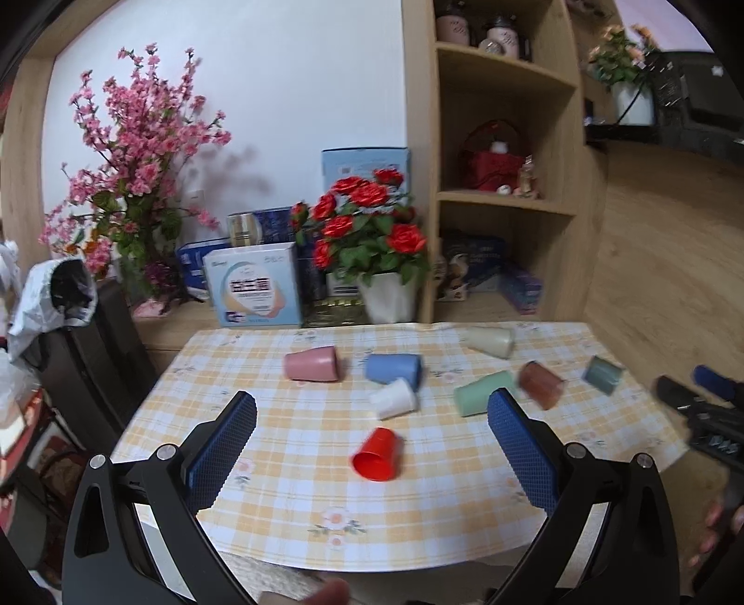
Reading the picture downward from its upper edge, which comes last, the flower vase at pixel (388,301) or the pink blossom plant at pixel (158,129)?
the flower vase
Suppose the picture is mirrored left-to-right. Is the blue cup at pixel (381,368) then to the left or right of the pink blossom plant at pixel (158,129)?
left
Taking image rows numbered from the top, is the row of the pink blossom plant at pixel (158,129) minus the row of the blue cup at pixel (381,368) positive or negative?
negative
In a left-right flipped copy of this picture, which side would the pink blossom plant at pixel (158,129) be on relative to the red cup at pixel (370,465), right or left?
right
